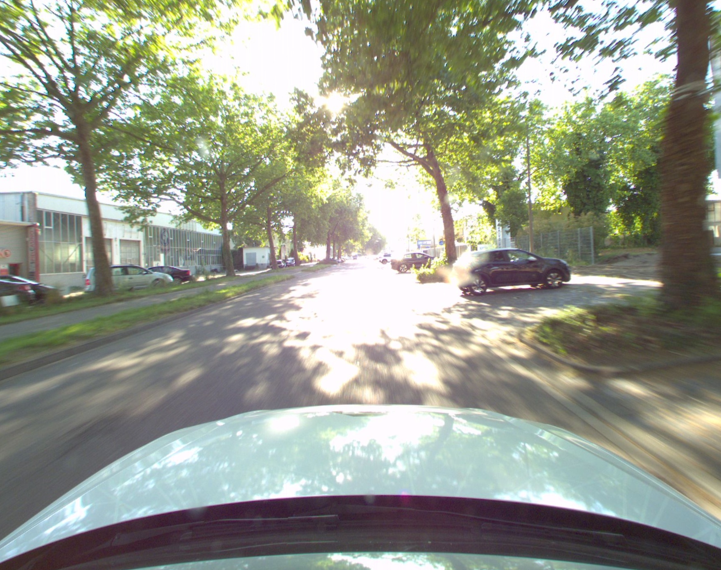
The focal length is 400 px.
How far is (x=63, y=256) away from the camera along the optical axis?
3248cm

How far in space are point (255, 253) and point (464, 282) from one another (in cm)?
5910

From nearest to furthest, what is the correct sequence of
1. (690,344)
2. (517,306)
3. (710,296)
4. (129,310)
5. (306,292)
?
1. (690,344)
2. (710,296)
3. (517,306)
4. (129,310)
5. (306,292)

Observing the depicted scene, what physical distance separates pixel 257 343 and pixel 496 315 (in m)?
5.22

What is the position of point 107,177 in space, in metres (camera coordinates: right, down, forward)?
(-15.01, -6.31, 23.10)

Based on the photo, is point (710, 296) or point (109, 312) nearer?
point (710, 296)

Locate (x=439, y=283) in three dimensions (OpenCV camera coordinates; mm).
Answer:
(3579, -104, 17958)

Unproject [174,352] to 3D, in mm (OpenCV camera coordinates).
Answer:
(-3011, 1059, 6510)

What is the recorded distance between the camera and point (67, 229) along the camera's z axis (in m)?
32.9

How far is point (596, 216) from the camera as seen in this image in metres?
23.7

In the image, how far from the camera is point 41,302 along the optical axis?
13431 mm

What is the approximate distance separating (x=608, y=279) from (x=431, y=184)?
1239 cm

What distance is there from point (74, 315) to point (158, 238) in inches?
1619

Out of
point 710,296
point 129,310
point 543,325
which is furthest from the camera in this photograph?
point 129,310

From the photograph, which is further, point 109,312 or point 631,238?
point 631,238

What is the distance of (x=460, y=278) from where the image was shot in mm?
13153

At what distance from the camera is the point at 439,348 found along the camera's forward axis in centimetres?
639

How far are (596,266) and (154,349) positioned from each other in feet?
71.1

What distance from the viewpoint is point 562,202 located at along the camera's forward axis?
51.7 meters

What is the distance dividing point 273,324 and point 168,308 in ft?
14.9

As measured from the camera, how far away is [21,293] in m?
12.3

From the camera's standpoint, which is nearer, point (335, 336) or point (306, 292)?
point (335, 336)

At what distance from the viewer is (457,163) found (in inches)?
671
